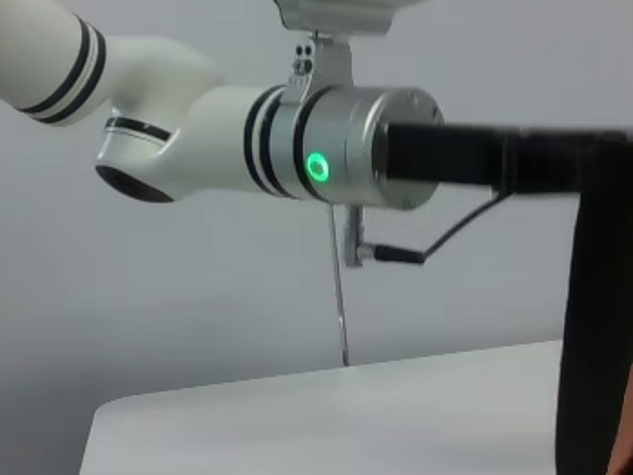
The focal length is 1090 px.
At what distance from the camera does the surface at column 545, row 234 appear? approximately 879 millimeters
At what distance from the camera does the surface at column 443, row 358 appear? approximately 856 millimeters
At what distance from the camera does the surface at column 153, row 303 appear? approximately 855 millimeters
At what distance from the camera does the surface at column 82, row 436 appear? approximately 867 millimeters
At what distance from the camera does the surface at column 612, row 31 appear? approximately 857 millimeters
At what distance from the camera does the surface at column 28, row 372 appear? approximately 854 millimeters
